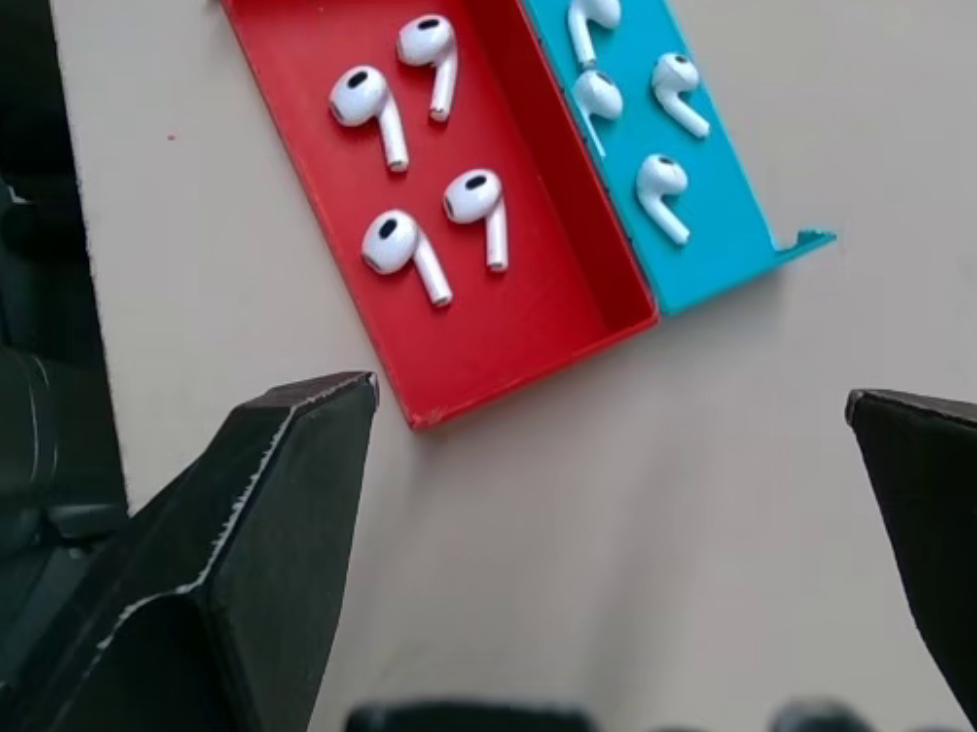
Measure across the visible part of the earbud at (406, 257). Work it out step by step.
Actual size ≈ 3.1 cm
Opposite edges: (372, 223), (449, 300)
Size in pixels = √((449 - 372)² + (300 - 223)²) = 109 px
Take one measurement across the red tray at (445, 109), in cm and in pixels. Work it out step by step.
Actual size ≈ 7.9 cm
Opposite edges: (299, 174), (545, 65)
Size in pixels = √((545 - 299)² + (174 - 65)²) = 269 px
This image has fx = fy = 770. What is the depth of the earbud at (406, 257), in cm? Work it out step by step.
Depth = focal length × actual size / size in pixels = 770 × 3.1 / 109 = 21.9 cm
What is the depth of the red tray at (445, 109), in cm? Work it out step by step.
Depth = focal length × actual size / size in pixels = 770 × 7.9 / 269 = 22.6 cm
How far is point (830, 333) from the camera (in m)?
0.280
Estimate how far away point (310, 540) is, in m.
0.077
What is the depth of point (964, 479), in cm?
7.8
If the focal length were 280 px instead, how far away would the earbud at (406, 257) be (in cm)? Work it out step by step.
Depth = focal length × actual size / size in pixels = 280 × 3.1 / 109 = 8.0 cm
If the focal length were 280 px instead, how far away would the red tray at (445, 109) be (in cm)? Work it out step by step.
Depth = focal length × actual size / size in pixels = 280 × 7.9 / 269 = 8.2 cm
